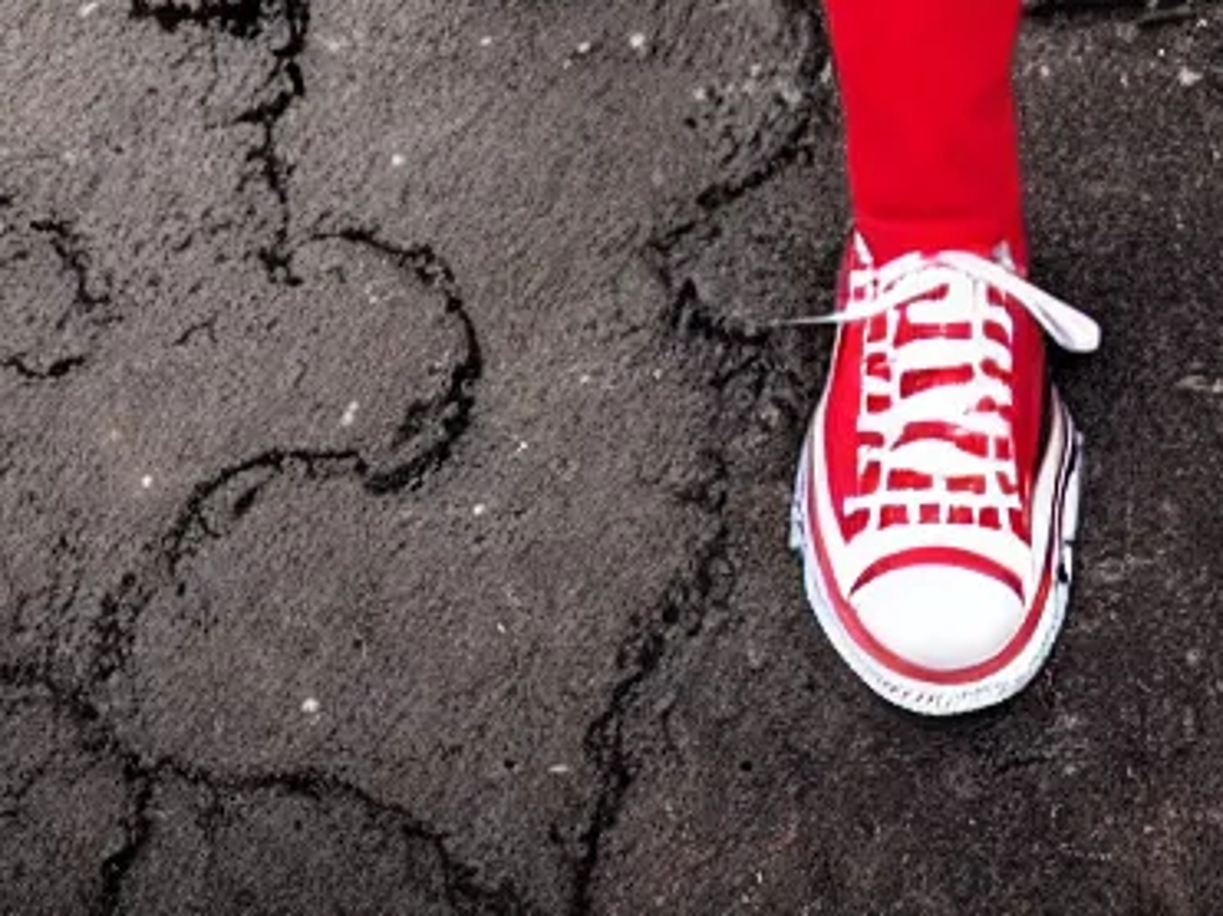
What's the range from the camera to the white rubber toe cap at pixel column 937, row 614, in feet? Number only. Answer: 3.9
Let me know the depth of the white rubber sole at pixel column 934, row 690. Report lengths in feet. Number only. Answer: 4.0
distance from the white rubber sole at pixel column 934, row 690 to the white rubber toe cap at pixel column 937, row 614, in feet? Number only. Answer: 0.1
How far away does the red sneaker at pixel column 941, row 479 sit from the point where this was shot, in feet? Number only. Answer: 4.0
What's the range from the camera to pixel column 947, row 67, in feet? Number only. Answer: 3.8
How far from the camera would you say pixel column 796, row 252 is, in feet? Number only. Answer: 4.4
